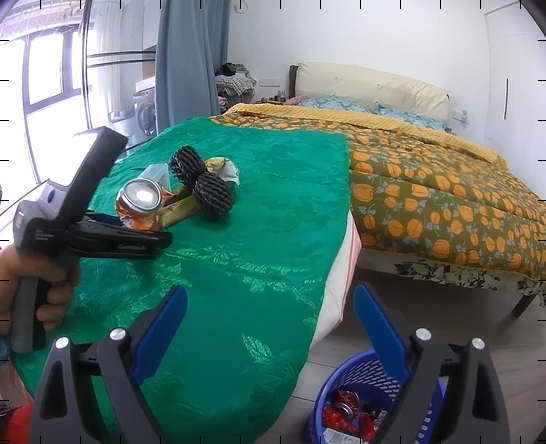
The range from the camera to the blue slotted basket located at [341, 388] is 420 millimeters.
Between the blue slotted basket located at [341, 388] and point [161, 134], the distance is 980 millimeters.
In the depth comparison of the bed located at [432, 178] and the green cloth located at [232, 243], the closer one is the green cloth.
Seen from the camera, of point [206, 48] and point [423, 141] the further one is point [206, 48].
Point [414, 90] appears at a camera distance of 1631 millimeters.
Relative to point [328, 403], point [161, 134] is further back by 298 millimeters.
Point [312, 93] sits 2031 millimeters from the camera.
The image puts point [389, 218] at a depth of 468 millimeters.
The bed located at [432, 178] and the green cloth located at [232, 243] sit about 546 millimeters from each other.
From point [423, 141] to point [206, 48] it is 2016 millimeters.
